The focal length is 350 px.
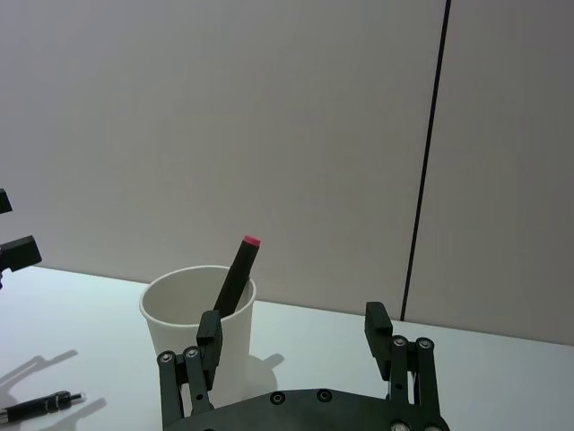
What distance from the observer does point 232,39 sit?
14.32 inches

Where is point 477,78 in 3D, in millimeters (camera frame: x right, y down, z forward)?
(179, -127, 325)

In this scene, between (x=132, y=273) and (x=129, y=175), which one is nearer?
(x=129, y=175)

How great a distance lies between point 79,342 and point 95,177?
0.209 m

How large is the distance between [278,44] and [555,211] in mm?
325

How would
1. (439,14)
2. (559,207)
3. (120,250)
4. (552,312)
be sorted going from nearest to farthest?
(439,14) < (559,207) < (552,312) < (120,250)

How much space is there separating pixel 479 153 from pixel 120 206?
43.9 centimetres

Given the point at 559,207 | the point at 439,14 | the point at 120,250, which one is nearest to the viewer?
the point at 439,14

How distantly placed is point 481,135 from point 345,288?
23.1cm

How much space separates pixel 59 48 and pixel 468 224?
0.506 metres

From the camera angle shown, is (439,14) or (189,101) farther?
(189,101)

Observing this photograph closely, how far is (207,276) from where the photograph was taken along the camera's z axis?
0.323m

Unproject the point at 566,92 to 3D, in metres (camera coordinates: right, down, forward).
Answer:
(0.249, -0.110, 0.310)

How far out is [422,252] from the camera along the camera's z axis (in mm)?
404

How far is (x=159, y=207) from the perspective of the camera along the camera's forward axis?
1.527ft

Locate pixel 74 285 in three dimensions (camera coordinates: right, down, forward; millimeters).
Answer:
(-298, 99, 497)

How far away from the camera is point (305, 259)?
0.445 metres

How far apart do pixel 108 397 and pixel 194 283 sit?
14.3 centimetres

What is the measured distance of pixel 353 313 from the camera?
1.502ft

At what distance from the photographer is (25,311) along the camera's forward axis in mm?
446

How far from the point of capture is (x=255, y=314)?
45.6 cm

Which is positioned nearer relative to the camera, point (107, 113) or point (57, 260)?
point (107, 113)

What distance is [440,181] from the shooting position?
36.9cm
